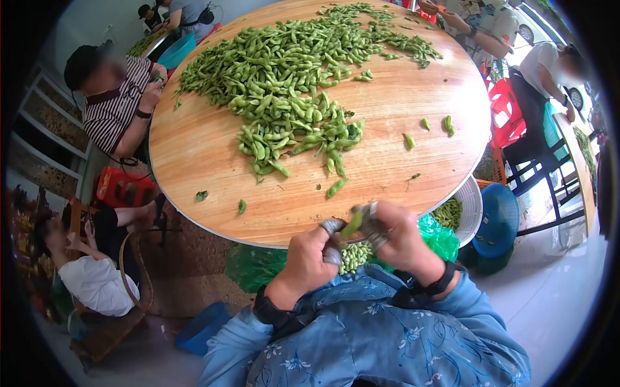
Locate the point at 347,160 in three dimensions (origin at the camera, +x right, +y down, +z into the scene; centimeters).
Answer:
(6.9, -5.3, 35.1)

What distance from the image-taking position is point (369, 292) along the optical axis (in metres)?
0.35

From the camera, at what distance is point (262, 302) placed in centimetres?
24.7

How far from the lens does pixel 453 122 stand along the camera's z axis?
0.34m

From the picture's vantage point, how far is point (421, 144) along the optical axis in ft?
1.10

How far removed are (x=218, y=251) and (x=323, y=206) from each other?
1.03 meters

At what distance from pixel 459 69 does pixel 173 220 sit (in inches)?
70.94

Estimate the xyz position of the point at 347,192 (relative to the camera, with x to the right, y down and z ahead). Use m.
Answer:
(0.065, 0.004, 0.335)

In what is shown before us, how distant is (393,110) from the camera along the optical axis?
369 millimetres

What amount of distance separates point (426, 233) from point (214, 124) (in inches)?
23.82

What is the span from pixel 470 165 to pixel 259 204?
43.0 centimetres

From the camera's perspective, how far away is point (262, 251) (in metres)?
0.49

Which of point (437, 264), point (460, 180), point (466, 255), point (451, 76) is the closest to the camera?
point (437, 264)

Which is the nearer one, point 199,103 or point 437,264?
point 437,264

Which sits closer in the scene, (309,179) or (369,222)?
(369,222)

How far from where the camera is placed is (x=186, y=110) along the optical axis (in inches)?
19.08

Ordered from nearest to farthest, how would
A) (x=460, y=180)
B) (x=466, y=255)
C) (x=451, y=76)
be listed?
(x=460, y=180)
(x=451, y=76)
(x=466, y=255)

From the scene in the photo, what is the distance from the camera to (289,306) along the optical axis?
0.24 m

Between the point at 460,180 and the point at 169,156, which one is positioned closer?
the point at 460,180

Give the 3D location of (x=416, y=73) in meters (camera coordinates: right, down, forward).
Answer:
(0.275, -0.299, 0.391)

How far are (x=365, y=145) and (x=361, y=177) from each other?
2.54 inches

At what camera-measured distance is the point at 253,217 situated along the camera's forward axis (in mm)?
349

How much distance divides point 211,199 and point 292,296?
252 millimetres
